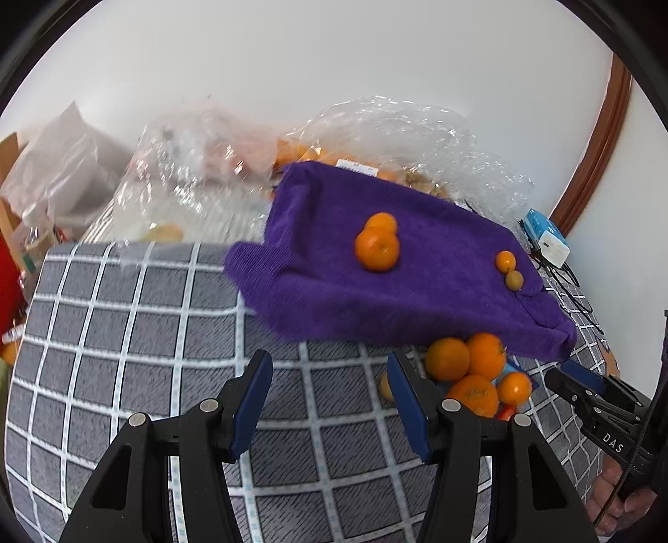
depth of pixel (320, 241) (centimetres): 24.1
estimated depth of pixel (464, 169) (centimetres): 36.1
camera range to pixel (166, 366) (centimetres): 13.4
